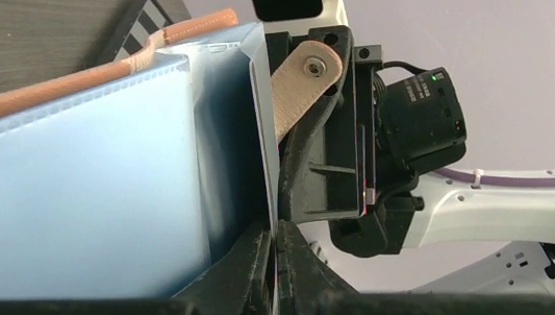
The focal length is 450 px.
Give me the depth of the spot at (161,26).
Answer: 61.4 cm
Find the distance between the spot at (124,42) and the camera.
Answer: 51.0 cm
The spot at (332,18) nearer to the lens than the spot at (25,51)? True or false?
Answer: True
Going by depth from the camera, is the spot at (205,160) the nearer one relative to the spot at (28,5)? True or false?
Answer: True
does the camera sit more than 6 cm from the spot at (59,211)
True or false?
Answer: True
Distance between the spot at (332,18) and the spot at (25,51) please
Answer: 28.8 cm
